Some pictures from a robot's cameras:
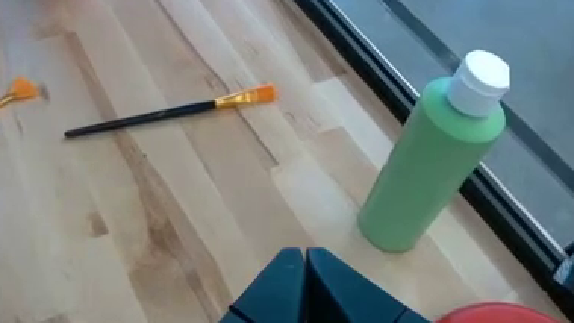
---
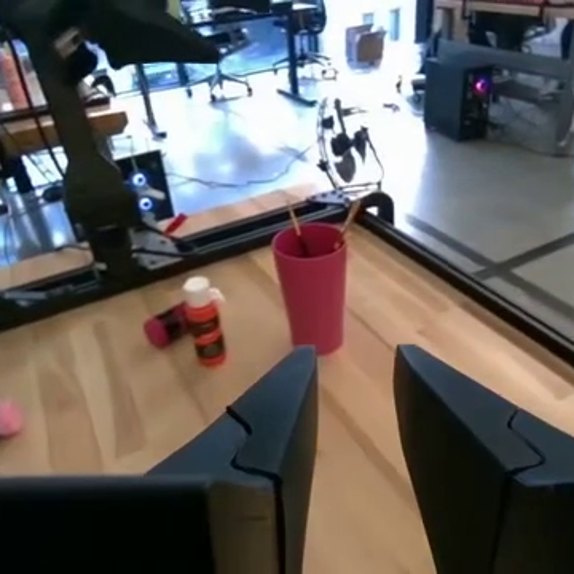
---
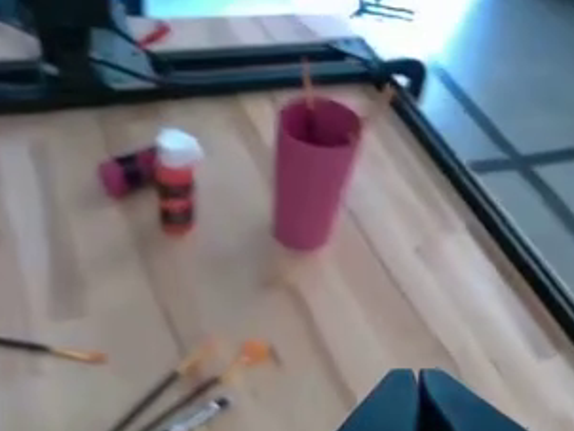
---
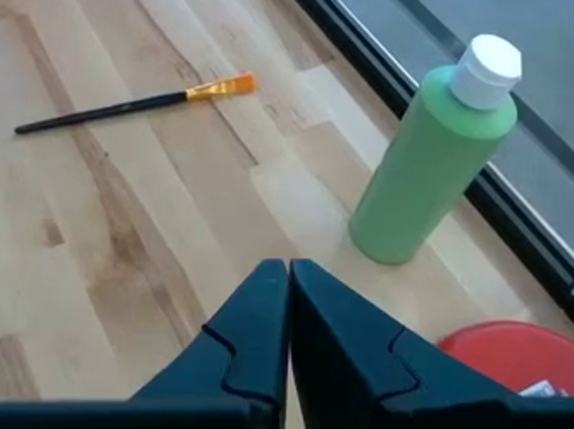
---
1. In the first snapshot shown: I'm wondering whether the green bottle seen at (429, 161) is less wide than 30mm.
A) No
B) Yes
A
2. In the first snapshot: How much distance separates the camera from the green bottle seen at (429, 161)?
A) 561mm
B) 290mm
B
